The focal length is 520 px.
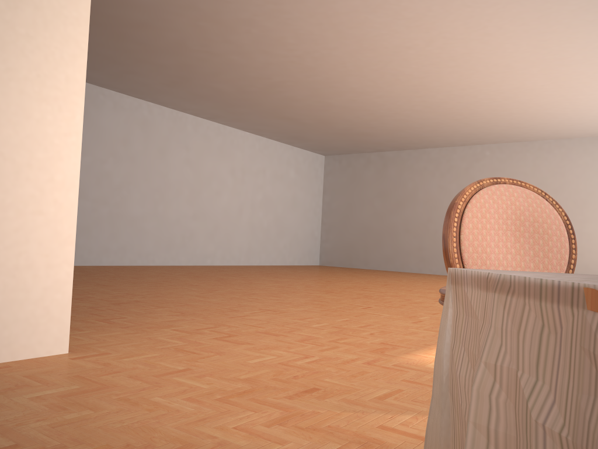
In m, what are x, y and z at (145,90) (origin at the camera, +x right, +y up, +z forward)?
(-3.48, 3.16, 11.72)

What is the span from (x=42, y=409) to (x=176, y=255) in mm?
11634

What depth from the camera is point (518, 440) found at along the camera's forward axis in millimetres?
664

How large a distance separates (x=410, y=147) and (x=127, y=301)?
12678 millimetres

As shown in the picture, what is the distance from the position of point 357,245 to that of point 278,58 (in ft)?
31.8

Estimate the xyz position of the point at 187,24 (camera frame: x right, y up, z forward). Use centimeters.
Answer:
(-172, 317, 799)

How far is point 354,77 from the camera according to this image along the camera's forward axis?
10046 millimetres

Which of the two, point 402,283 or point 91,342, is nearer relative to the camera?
point 91,342

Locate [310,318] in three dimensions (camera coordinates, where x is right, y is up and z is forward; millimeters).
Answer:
(116, -848, 5026)

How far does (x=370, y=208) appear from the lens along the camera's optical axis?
17721mm

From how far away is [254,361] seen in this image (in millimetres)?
3071

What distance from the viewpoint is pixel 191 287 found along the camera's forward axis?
7609mm

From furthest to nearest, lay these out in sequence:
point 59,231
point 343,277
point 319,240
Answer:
1. point 319,240
2. point 343,277
3. point 59,231

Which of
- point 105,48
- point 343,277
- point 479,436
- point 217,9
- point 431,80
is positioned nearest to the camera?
point 479,436

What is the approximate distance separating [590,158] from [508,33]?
25.7 ft

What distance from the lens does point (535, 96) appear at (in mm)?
10621

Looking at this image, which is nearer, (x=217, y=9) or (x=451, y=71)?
(x=217, y=9)

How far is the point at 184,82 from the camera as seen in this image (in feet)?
35.8

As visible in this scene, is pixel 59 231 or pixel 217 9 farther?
pixel 217 9

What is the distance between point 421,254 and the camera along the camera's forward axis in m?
16.5

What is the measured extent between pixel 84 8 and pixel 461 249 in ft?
9.01

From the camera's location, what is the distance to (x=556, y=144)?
14372 mm

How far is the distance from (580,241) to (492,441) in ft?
49.5
